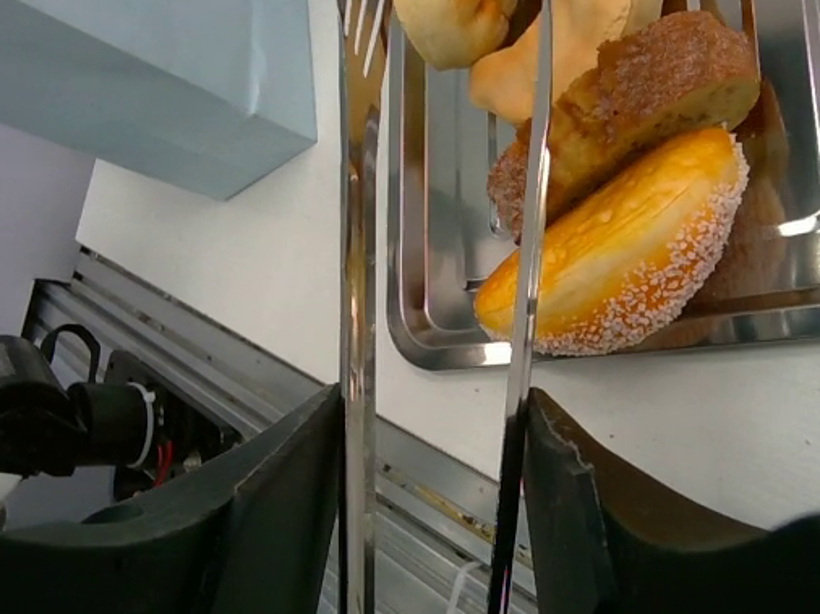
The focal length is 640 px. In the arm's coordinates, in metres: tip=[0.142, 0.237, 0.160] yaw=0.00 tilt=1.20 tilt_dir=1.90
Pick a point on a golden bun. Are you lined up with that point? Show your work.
Golden bun: at (639, 247)
Where the gripper would land, going straight down: (668, 429)
Offset right in the image ≈ 0.016 m, after correcting for the viewing angle (in raw pixels, the point is left of the landing spot)
Offset up in the image ≈ 0.059 m
Image right, in the arm's axes = (cos(yaw), sin(yaw)) = (cos(0.00), sin(0.00)) = (1.000, 0.000)
Image up, in the arm's axes = (-sin(yaw), cos(yaw)) = (0.000, 1.000)
Move = offset right × image right + offset up × image up = 0.016 × (1.000, 0.000) + 0.059 × (0.000, 1.000) = (0.016, 0.059) m
Goal = tip + move = (0.142, 0.237) + (0.016, 0.059) = (0.158, 0.296) m
Distance to move = √(0.016² + 0.059²) = 0.061 m
Lined up (within 0.02 m)? 0.061 ≥ 0.02, so no
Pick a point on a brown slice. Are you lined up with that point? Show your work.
Brown slice: at (678, 76)
Where the gripper would land, going straight down: (668, 429)
Offset right in the image ≈ 0.035 m
Offset up in the image ≈ 0.112 m
Image right, in the arm's axes = (cos(yaw), sin(yaw)) = (cos(0.00), sin(0.00)) = (1.000, 0.000)
Image up, in the arm's axes = (-sin(yaw), cos(yaw)) = (0.000, 1.000)
Move = offset right × image right + offset up × image up = 0.035 × (1.000, 0.000) + 0.112 × (0.000, 1.000) = (0.035, 0.112) m
Goal = tip + move = (0.142, 0.237) + (0.035, 0.112) = (0.177, 0.349) m
Distance to move = √(0.035² + 0.112²) = 0.117 m
Lined up (within 0.02 m)? 0.117 ≥ 0.02, so no
